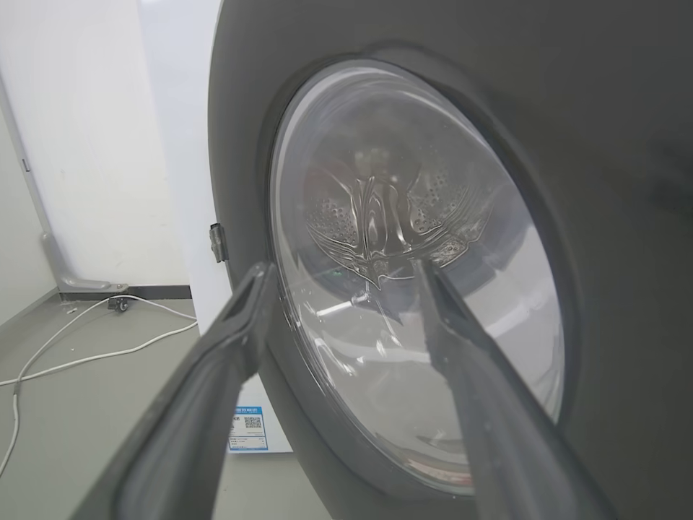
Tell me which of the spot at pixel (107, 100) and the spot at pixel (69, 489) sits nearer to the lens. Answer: the spot at pixel (69, 489)
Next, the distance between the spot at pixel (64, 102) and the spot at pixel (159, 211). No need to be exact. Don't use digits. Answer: three hundred sixty-five millimetres
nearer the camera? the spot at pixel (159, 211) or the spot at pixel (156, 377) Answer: the spot at pixel (156, 377)
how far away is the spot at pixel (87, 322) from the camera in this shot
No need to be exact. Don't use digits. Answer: one thousand seventy-seven millimetres
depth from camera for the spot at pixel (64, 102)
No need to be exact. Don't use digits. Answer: nine hundred thirteen millimetres
